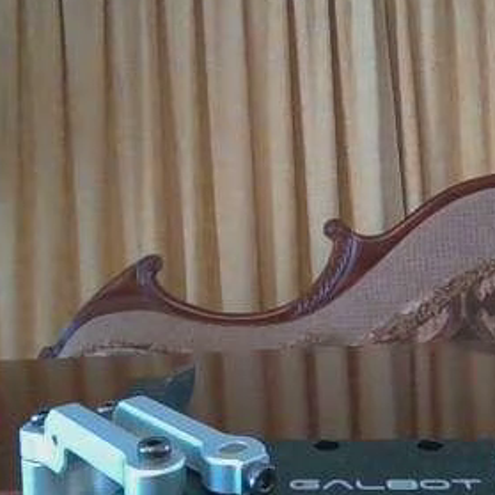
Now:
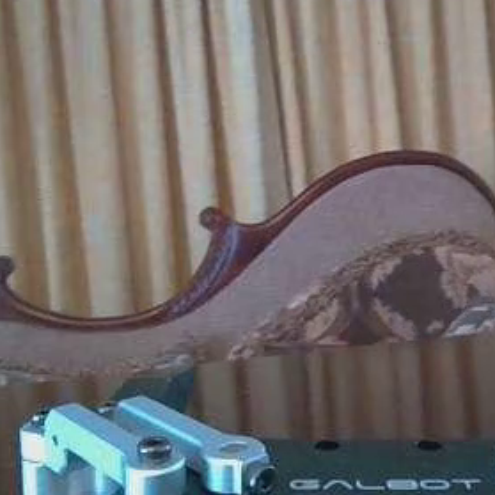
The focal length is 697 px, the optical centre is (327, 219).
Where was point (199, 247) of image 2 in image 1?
[322, 255]
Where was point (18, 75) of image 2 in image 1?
[168, 96]
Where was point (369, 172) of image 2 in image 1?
[480, 193]
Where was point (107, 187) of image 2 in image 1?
[240, 197]
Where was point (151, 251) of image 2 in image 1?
[277, 256]
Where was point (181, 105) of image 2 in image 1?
[309, 125]
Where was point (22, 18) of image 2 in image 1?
[173, 46]
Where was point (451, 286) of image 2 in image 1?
out of view
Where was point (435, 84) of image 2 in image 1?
out of view
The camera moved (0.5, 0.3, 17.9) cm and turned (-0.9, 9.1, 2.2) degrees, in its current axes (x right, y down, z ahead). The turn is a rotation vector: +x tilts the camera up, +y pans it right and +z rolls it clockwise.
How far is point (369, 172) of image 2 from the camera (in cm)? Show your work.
Match in image 1: (480, 193)
Lens distortion: small
Without the rotation = (480, 193) rotated by (0.9, -9.1, -2.2) degrees = (366, 179)
Shift in y = 179 − 172 = 7 px, too small to triangulate
Depth by eye ≈ 183.9 cm
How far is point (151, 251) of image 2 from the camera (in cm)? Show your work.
Match in image 1: (277, 256)
Lens distortion: small
Without the rotation = (277, 256) rotated by (0.9, -9.1, -2.2) degrees = (165, 250)
Shift in x = 165 − 151 = 14 px
Pixels from centre = 165 − 327 = -162 px
Depth = (focal length × move right − pixels from centre × move ahead) / shift = (697 × 0.5 − (-162) × 17.9) / 14 = (348.5 − (-2899.8)) / 14 = 3248.3 / 14 = 232.0 cm
